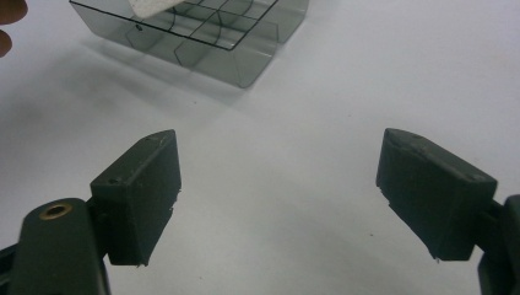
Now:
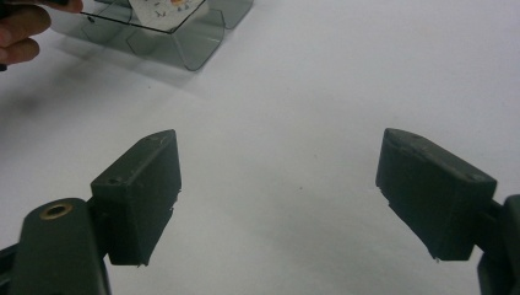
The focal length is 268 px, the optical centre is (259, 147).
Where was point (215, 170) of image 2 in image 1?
[272, 205]
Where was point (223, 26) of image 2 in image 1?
[277, 40]
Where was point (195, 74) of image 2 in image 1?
[245, 91]
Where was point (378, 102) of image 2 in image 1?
[453, 139]
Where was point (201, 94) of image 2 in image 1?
[253, 114]
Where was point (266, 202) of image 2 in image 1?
[333, 248]
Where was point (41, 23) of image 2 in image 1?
moved
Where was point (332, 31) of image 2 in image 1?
[395, 52]
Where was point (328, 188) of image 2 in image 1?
[402, 238]
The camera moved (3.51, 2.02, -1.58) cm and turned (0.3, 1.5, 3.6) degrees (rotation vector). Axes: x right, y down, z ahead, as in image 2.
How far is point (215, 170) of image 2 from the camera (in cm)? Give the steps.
Same point in image 1: (272, 205)
Lens distortion: small
Without the rotation = (272, 205) rotated by (-0.3, -1.5, -3.6) degrees = (269, 206)
Disparity in x = 269 - 215 = 54 px
Pixels from centre = 269 - 259 = 10 px
Depth = (focal length * move right - pixels from centre * move ahead) / disparity = (268 * 3.51 - 10 * (-1.58)) / 54 = (940.68 - (-15.8)) / 54 = 956.48 / 54 = 17.7 cm
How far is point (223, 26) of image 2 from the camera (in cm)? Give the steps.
Same point in image 1: (277, 40)
Lens distortion: small
Without the rotation = (277, 40) rotated by (-0.3, -1.5, -3.6) degrees = (263, 41)
Disparity in x = 263 - 223 = 40 px
Pixels from centre = 263 - 259 = 4 px
Depth = (focal length * move right - pixels from centre * move ahead) / disparity = (268 * 3.51 - 4 * (-1.58)) / 40 = (940.68 - (-6.32)) / 40 = 947 / 40 = 23.7 cm
